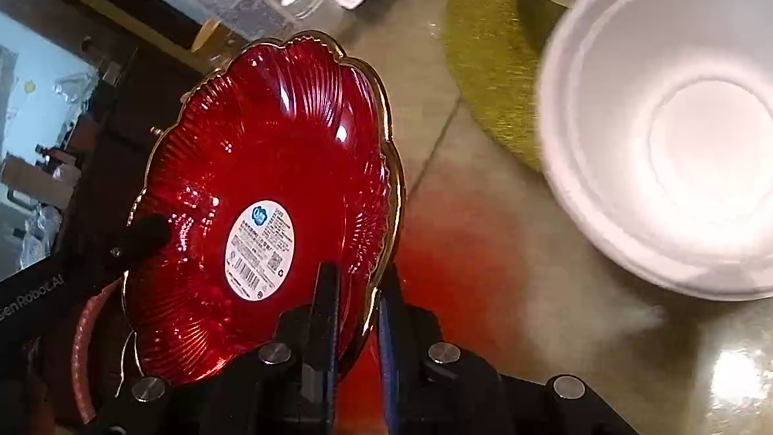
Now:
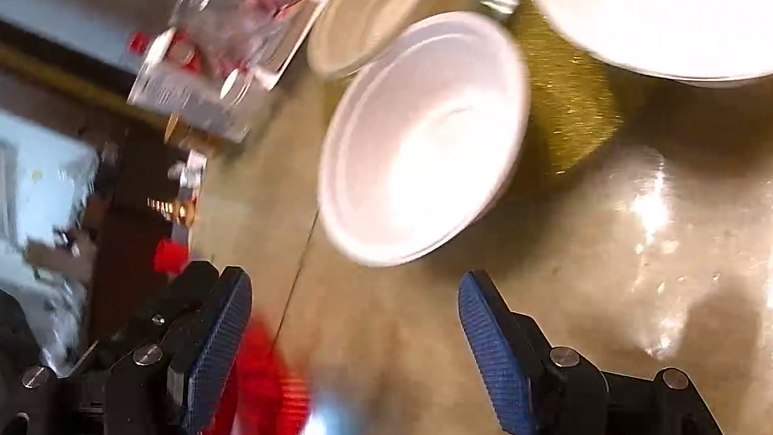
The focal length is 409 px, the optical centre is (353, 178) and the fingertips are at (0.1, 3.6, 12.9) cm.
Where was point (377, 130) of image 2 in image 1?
[618, 63]
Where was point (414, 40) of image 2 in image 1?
out of view
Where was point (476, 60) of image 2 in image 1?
out of view
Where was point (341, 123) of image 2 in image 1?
[574, 36]
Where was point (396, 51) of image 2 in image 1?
out of view
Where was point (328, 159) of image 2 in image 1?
[554, 75]
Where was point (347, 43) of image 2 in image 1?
out of view
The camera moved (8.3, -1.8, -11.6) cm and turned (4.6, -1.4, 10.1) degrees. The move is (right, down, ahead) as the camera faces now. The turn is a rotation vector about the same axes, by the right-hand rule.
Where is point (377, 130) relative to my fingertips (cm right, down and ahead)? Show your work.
Match in image 1: (618, 63)
Lens distortion: too large to triangulate
Depth by eye ≈ 25.3 cm
Right of the camera = (x - centre x) × depth / focal length = (377 - 353) × 25.3 / 409 = 1.5 cm
Down from the camera = (y - centre y) × depth / focal length = (130 - 178) × 25.3 / 409 = -3.0 cm
From the fingertips = (right, down, depth) - fingertips = (1.5, -3.0, 25.3) - (0.1, 3.6, 12.9) = (1.4, -6.6, 12.4) cm
Between the fingers? no
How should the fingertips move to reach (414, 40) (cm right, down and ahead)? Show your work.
Match in image 1: out of view, so can't triangulate
Depth by eye ≈ 22.3 cm
Right of the camera ≈ 3.5 cm
Down from the camera ≈ -7.9 cm
From the fingertips = (right, down, depth) - fingertips = (3.5, -7.9, 22.3) - (0.1, 3.6, 12.9) = (3.4, -11.5, 9.4) cm
Between the fingers? no
